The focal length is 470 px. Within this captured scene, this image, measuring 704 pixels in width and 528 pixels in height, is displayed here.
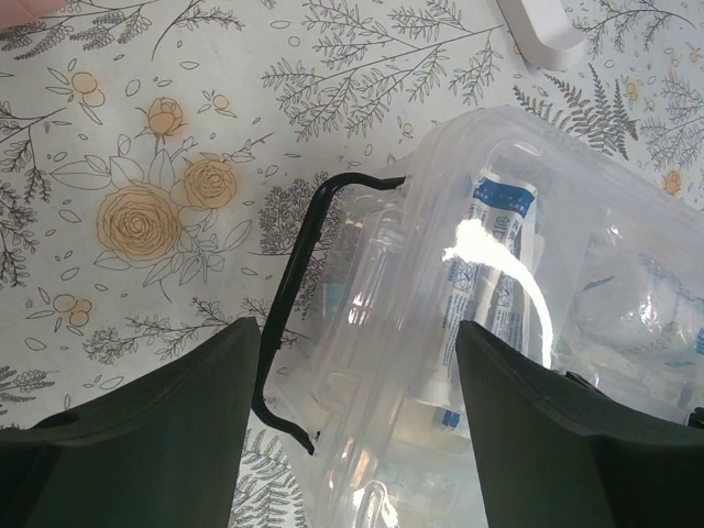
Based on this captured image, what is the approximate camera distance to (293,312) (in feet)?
0.882

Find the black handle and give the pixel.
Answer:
[284, 297]

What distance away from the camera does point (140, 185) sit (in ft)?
0.792

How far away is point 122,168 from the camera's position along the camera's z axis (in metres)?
0.239

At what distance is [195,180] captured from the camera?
0.821 feet

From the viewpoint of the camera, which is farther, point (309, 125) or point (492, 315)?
point (309, 125)

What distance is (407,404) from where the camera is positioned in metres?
0.154

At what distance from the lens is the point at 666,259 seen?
18.7cm

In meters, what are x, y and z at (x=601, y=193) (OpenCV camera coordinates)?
(0.097, -0.028, 0.181)

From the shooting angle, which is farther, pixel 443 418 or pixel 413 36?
pixel 413 36

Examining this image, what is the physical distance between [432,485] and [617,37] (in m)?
0.356

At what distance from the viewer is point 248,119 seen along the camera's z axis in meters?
0.259

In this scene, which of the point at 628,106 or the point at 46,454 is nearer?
the point at 46,454

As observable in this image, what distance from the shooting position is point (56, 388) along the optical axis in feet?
0.754

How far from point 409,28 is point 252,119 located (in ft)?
0.381

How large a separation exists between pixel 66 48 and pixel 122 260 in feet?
0.342

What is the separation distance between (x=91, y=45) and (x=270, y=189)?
0.358 ft

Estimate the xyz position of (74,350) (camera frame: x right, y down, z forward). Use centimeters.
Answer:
(-13.5, 4.2, 23.2)
